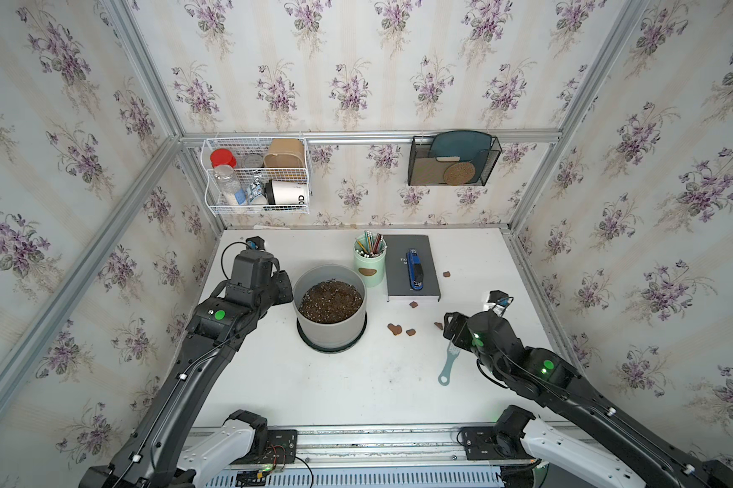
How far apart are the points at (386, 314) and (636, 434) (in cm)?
63.8
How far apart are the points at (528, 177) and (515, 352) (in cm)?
78.6
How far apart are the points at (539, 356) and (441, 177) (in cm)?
64.8
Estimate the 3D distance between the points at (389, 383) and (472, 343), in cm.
31.1
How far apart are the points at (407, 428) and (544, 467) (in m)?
0.322
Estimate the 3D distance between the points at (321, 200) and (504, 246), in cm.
71.8
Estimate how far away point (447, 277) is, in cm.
107.3
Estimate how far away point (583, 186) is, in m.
0.936
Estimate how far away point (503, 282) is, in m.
1.069
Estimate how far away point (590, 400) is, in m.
0.470
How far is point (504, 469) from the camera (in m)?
0.722
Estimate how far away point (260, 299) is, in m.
0.545
